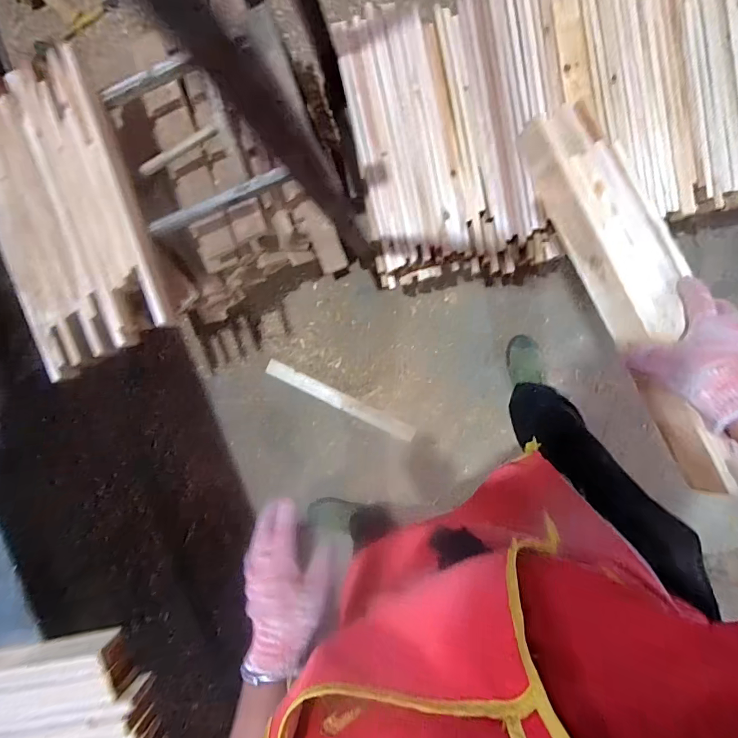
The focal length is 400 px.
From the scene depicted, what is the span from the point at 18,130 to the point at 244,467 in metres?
1.038

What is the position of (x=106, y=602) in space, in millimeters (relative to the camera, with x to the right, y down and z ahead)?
(-939, 834, 1440)

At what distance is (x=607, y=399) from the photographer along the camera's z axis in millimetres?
1219

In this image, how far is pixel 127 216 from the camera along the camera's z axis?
2.390 ft

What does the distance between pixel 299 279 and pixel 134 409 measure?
72.0 cm

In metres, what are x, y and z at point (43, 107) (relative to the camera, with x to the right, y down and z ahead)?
(-0.576, -0.461, 0.712)

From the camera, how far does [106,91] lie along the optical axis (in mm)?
741

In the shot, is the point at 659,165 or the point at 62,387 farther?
the point at 62,387

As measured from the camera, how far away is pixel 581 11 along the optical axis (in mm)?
845

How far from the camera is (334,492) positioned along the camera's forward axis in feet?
4.422

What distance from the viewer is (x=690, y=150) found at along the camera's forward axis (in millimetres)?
858

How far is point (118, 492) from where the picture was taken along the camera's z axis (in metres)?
1.423

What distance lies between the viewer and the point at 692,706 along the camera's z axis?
0.623ft

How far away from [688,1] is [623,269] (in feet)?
2.637

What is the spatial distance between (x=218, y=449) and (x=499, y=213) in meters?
1.310

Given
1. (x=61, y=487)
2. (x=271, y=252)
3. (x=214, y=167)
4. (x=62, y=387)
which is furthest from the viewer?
(x=61, y=487)

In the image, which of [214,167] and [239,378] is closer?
[214,167]

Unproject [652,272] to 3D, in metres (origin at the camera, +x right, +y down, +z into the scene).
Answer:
(0.350, -0.119, 0.498)

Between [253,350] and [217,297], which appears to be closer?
[217,297]

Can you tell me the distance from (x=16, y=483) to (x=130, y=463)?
0.357 m

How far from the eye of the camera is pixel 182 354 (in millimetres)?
1474

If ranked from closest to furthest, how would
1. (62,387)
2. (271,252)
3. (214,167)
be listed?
(214,167) < (271,252) < (62,387)

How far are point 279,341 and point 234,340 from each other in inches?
6.03
